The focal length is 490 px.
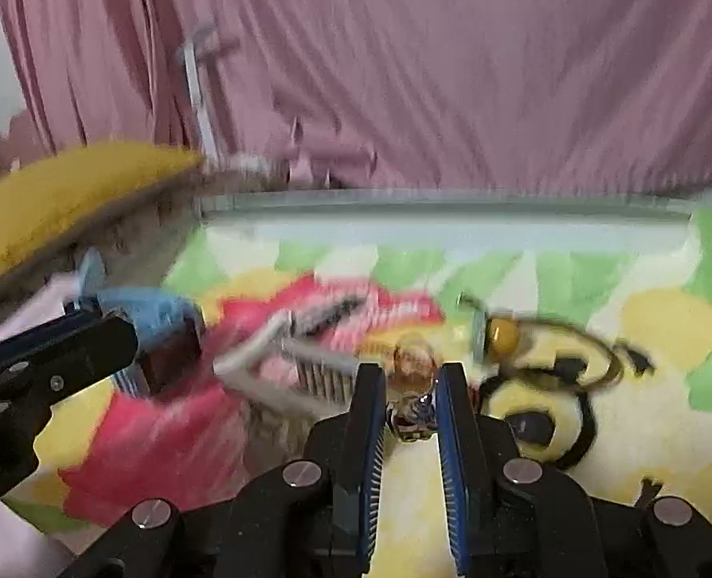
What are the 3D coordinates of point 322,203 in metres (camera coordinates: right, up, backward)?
(-0.023, 0.057, -0.324)

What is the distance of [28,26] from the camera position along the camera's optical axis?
1.333 metres

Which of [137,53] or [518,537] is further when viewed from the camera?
[137,53]

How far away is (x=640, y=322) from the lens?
21.3cm

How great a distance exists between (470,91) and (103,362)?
1.075 meters

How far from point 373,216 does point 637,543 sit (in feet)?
0.886

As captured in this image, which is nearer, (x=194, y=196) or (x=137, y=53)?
(x=194, y=196)

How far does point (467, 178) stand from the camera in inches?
46.54

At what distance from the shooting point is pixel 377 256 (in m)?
0.307

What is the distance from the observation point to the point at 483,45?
0.972m

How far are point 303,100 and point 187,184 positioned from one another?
0.487 meters

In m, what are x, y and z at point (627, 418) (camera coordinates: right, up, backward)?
(0.107, -0.054, -0.171)

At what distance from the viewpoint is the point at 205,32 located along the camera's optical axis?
116.2 centimetres

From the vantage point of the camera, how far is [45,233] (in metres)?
0.586

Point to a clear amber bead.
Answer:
(413, 363)

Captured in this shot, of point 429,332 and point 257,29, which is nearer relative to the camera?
point 429,332

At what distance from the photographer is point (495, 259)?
0.282 meters

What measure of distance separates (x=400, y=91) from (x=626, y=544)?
1.172 metres
